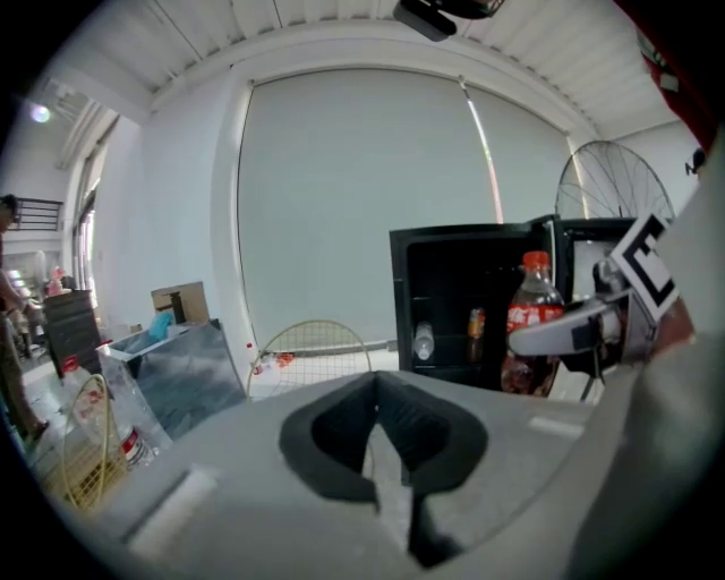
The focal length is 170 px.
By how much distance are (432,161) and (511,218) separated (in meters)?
0.736

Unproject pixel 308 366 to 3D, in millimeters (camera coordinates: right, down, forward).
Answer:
(-373, 514, 1003)

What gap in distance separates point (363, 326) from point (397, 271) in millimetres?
739

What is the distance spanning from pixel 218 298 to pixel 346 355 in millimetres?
853

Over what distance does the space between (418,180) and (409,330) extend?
3.210 ft

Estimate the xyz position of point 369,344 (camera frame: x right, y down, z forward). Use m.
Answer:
(0.020, 0.385, 1.085)

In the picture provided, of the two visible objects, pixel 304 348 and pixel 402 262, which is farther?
pixel 304 348

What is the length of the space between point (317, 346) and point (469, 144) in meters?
1.807

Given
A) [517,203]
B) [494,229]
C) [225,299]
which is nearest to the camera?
[494,229]

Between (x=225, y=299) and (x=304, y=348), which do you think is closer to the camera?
(x=225, y=299)

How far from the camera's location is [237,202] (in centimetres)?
90.3

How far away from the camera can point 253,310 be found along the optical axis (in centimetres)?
101.2

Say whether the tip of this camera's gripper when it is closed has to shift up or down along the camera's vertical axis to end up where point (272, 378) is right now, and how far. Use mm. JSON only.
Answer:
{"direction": "down", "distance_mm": 507}

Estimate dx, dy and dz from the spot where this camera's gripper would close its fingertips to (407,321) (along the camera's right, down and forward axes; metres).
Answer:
(0.087, 0.028, 0.281)

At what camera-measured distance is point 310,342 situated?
3.479ft

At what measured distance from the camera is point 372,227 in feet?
3.204

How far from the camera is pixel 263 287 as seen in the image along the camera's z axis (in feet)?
3.260

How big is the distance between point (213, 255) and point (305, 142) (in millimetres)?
892

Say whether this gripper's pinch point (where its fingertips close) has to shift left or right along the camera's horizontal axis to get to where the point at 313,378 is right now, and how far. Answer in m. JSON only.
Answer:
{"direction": "left", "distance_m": 0.316}

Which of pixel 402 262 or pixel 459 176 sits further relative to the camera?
pixel 459 176

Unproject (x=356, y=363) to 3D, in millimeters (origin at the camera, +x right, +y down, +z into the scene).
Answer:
(-66, 479, 1007)

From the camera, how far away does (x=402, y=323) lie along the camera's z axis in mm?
395

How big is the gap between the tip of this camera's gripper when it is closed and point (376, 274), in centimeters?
91.6

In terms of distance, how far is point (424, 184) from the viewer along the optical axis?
0.953m

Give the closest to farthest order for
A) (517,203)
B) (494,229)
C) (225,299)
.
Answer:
(494,229) < (225,299) < (517,203)

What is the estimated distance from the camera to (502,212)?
3.286 ft

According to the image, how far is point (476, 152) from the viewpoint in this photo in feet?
3.053
